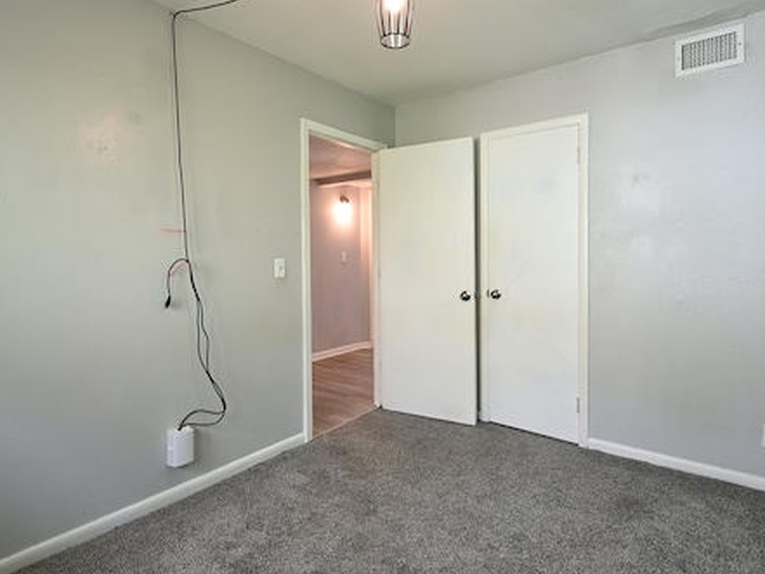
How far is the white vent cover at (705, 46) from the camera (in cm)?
238.1
